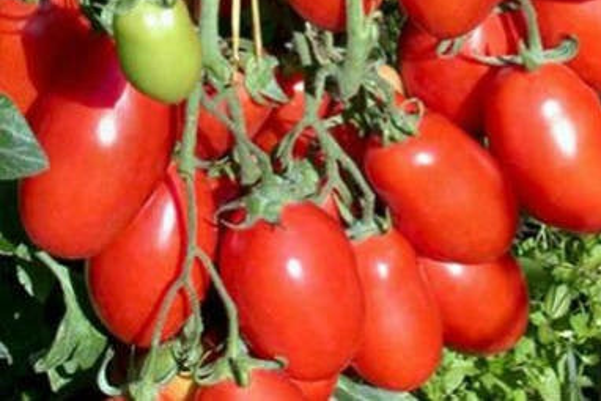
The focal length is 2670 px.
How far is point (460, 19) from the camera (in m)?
0.922
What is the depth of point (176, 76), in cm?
83.6
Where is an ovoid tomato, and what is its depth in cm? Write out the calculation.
Location: (93, 154)
Endpoints: (68, 258), (110, 38)
Size in the image = sqrt((110 - 68)^2 + (258 - 38)^2) = 224 px
True size ≈ 7.5 cm
Depth = focal length * true size / size in the image = 2670 * 7.5 / 224 = 89.4 cm
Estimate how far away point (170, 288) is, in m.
0.927
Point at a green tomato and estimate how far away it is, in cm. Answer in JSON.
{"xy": [158, 47], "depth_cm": 82.8}
